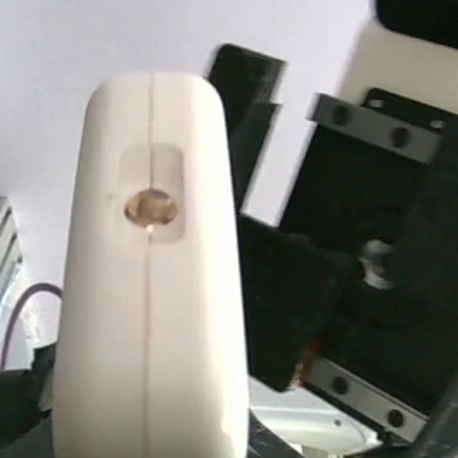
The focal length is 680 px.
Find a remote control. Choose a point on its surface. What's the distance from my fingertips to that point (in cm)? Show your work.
Where the fingertips would meet: pixel (154, 381), depth ~ 14.9 cm
Remote control: pixel (147, 374), depth ~ 5.6 cm
Forward = object depth - fingertip depth = 5.6 - 14.9 = -9.3 cm
Right of the fingertips ~ 0.1 cm
Down from the fingertips ~ -1.3 cm
Total distance = sqrt(forward**2 + right**2 + down**2) = sqrt((-9.3)**2 + 0.1**2 + (-1.3)**2) = 9.4 cm
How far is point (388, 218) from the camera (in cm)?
20.8
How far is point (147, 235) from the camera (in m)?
0.066
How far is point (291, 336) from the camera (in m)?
0.217
